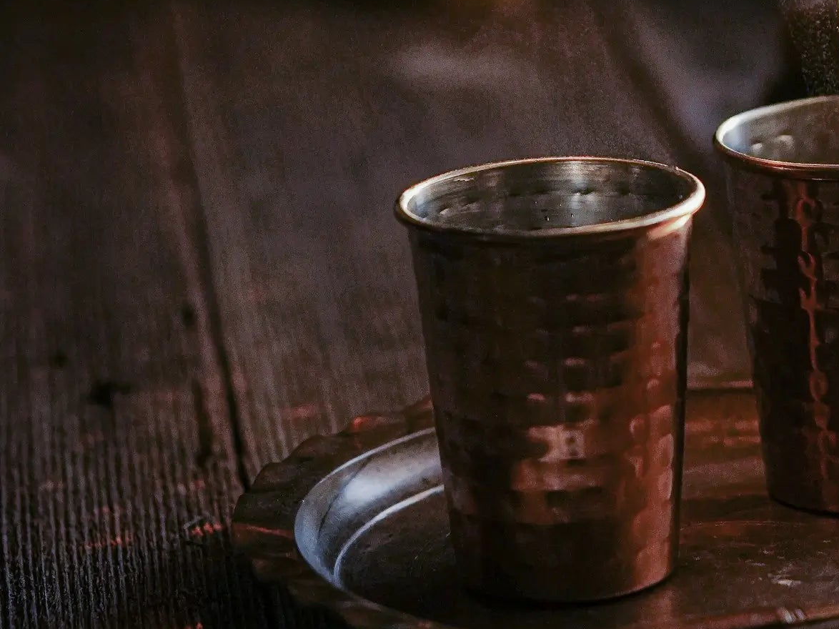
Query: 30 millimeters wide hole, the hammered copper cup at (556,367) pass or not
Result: no
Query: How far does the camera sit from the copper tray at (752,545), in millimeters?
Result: 841 millimeters
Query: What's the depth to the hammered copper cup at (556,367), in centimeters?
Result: 79.4 centimeters
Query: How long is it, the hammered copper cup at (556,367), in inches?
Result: 4.1 inches
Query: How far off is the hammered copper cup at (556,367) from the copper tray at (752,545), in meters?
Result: 0.082 meters
